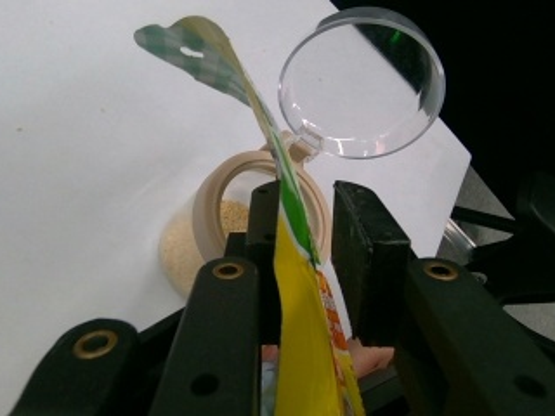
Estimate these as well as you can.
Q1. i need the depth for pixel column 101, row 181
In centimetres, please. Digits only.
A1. 25

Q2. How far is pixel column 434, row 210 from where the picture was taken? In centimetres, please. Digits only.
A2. 42

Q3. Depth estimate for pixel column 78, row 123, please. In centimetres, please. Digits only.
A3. 26

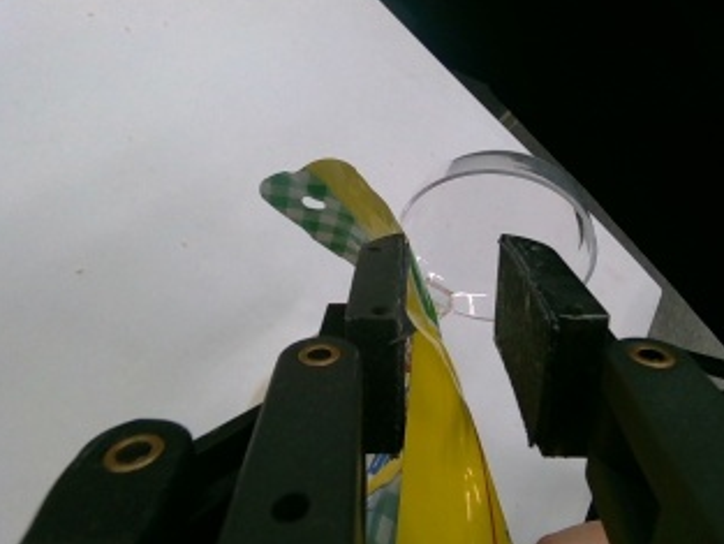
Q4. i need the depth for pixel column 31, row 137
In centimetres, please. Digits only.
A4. 29

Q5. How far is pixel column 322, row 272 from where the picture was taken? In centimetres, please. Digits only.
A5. 33

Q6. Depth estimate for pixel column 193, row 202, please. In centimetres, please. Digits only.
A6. 31

